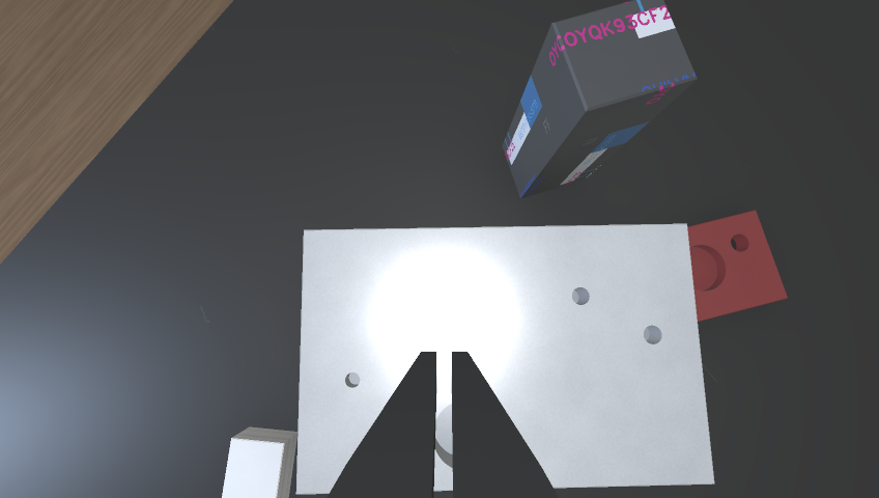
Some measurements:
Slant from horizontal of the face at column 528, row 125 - 90°
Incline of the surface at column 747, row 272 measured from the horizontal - 0°
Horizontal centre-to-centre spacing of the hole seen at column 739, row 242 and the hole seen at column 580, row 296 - 110 mm
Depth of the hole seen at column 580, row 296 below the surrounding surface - 14 mm
